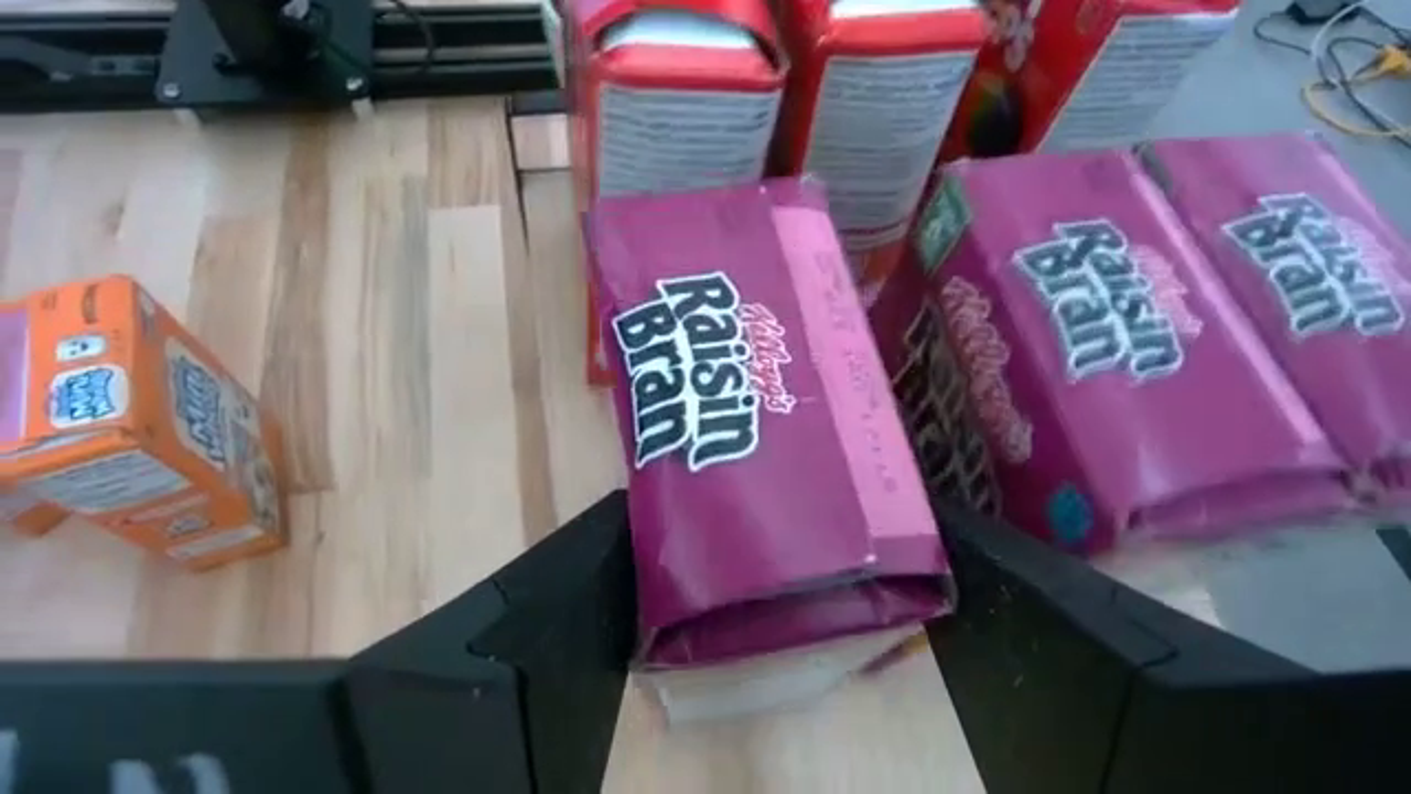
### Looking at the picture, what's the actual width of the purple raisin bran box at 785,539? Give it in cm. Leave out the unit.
3.6

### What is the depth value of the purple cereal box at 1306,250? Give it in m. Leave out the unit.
0.119

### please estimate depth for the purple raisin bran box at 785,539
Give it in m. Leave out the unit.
0.083

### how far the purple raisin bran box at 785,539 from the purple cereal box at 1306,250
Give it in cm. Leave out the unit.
10.7

